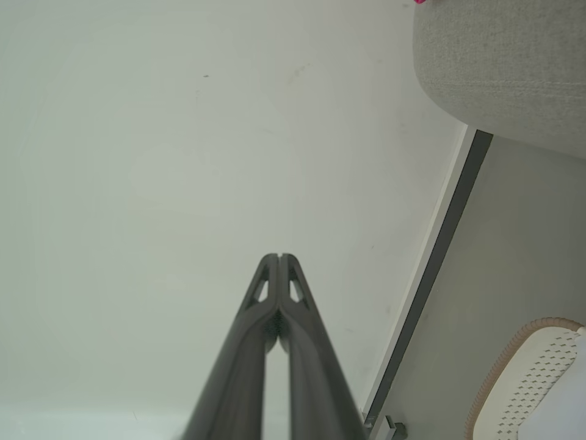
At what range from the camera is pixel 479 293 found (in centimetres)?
64.6

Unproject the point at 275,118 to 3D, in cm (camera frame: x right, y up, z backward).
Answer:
(-3.5, 19.7, -59.5)

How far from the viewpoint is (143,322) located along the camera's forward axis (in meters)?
0.771

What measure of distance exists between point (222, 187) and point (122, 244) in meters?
0.276

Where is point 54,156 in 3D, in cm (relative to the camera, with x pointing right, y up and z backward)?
(-47.7, 12.8, -57.7)

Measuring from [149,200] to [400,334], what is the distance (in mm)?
769

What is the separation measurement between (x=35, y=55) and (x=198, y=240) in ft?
1.460

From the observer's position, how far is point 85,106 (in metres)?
0.550

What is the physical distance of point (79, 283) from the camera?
69.8 cm

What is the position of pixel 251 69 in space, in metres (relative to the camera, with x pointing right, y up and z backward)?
(-0.077, 0.272, -0.556)

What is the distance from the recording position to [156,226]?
66.3 centimetres

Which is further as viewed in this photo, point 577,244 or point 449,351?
point 449,351

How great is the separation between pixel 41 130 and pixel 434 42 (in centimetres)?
67.2

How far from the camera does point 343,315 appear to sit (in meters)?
0.824

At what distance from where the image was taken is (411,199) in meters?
0.695

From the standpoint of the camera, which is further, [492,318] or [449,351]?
[449,351]

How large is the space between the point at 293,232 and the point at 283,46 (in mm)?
371

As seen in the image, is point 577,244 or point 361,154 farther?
point 361,154

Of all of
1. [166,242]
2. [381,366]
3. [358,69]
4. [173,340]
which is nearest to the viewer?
[358,69]

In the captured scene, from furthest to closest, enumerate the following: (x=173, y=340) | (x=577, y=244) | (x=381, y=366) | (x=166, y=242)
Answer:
(x=381, y=366), (x=173, y=340), (x=166, y=242), (x=577, y=244)

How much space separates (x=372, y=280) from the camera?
0.783 metres

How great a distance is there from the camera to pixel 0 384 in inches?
31.78

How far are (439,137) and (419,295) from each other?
41.6cm
